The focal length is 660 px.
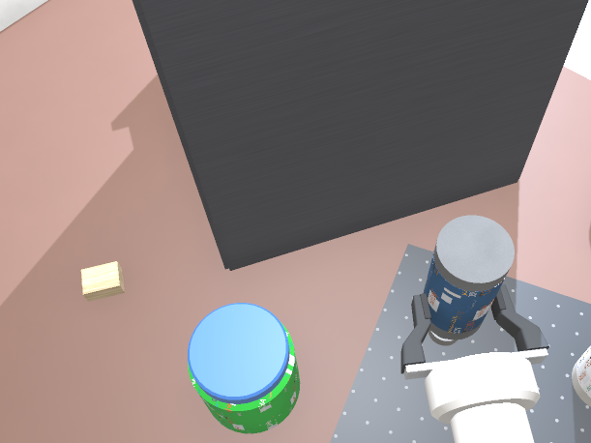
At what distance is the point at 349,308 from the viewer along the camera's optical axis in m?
0.639

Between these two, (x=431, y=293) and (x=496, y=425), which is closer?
(x=496, y=425)

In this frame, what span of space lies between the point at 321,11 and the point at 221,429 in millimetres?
369

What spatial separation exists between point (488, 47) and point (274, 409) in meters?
0.335

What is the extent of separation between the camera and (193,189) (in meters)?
0.725

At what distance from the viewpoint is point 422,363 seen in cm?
50.8

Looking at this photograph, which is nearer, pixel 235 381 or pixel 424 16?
pixel 424 16

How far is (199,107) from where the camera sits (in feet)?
1.520

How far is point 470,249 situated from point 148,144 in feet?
1.410

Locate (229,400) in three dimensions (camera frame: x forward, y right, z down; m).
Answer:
(0.504, -0.050, 0.138)

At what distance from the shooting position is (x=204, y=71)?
17.18 inches

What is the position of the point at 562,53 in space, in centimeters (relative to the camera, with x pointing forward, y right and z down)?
(54.0, 21.9, -13.8)

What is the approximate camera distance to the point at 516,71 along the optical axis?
1.773 feet

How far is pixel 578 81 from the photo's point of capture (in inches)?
30.21

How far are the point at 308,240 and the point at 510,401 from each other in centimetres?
26.3

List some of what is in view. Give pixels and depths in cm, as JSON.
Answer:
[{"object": "block", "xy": [103, 280], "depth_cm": 65.1}, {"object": "jar", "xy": [244, 368], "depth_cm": 51.2}, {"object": "bottle", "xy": [465, 276], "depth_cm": 46.0}]

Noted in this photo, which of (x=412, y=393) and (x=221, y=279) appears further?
(x=221, y=279)

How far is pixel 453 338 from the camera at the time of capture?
1.821 ft
